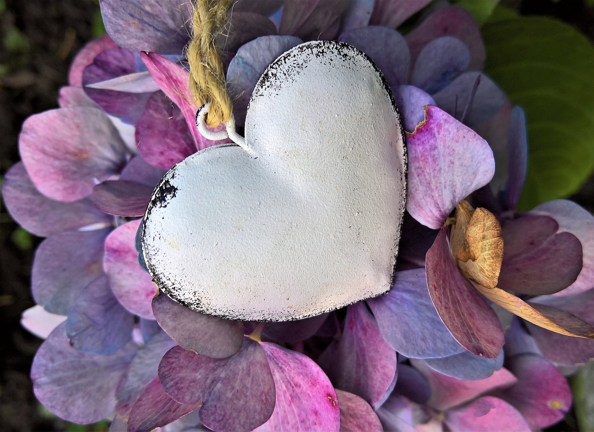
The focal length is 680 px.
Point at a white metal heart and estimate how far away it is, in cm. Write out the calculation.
Location: (289, 198)
Edges: (194, 307), (384, 81)
Span in pixels = sqrt((384 - 194)^2 + (307 - 81)^2) = 295 px
Actual span ≈ 6.2 cm
Distance from the camera = focal length * actual span / span in pixels = 680 * 6.2 / 295 = 14.3 cm
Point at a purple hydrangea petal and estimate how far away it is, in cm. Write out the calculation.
Location: (461, 303)
Edges: (430, 248), (492, 357)
Span in pixels = sqrt((492 - 430)^2 + (357 - 248)^2) = 125 px
Actual span ≈ 2.7 cm
Distance from the camera = focal length * actual span / span in pixels = 680 * 2.7 / 125 = 14.7 cm
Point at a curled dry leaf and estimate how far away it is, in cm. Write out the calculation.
Location: (477, 244)
Edges: (465, 201), (487, 287)
Span in pixels = sqrt((487 - 465)^2 + (287 - 201)^2) = 89 px
Actual span ≈ 1.9 cm
Distance from the camera = focal length * actual span / span in pixels = 680 * 1.9 / 89 = 14.5 cm
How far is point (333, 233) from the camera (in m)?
0.146
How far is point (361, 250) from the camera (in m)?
0.150
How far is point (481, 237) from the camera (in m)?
0.141
